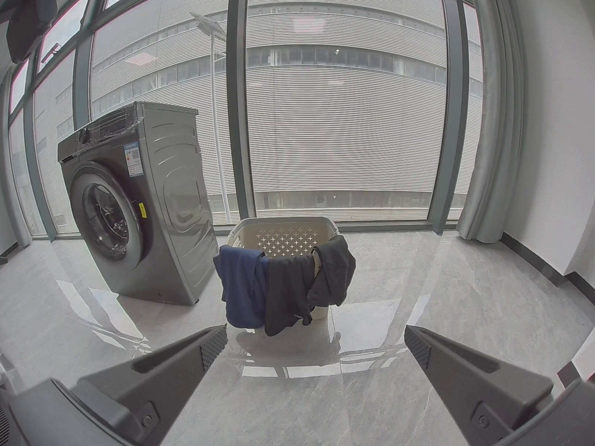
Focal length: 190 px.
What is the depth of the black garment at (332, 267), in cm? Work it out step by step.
True span ≈ 21.5 cm
Edge pixels: (328, 305), (336, 236)
Apparent span = √((336 − 328)² + (305 − 236)²) = 69 px
Depth = focal length × true span / apparent span = 190 × 21.5 / 69 = 59.2 cm
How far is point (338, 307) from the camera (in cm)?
79.1
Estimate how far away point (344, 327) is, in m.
0.697
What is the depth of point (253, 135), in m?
1.154
